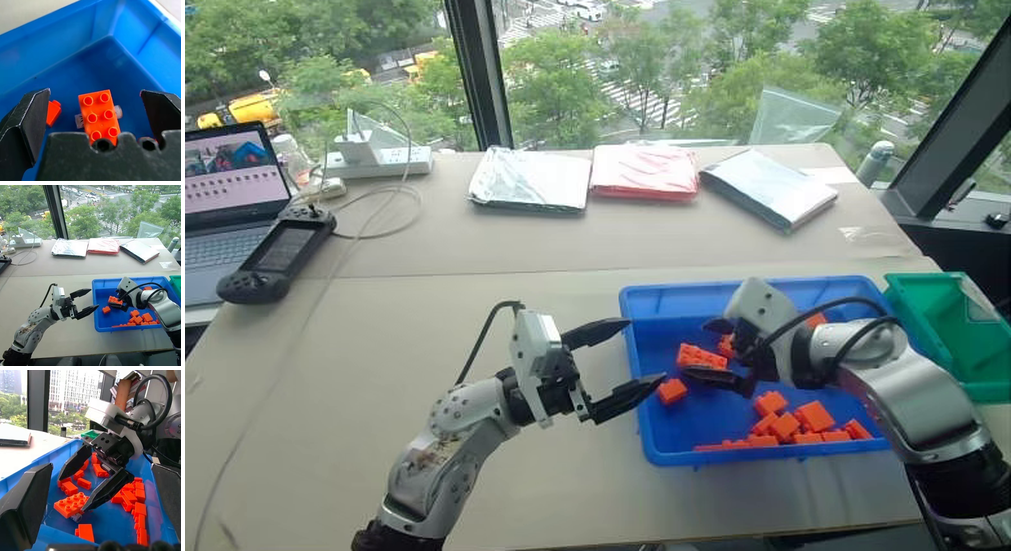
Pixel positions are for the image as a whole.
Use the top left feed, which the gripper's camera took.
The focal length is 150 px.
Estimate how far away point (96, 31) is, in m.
0.191
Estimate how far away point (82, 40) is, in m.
0.187
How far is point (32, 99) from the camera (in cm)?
7.4
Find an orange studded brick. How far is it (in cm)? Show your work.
Pixel: (98, 114)
Edge pixels: (83, 123), (116, 116)
Size in pixels = √((116 − 83)² + (123 − 116)²) = 34 px
Physical size ≈ 3.1 cm
Depth = focal length × physical size ÷ size in pixels = 150 × 3.1 ÷ 34 = 13.7 cm
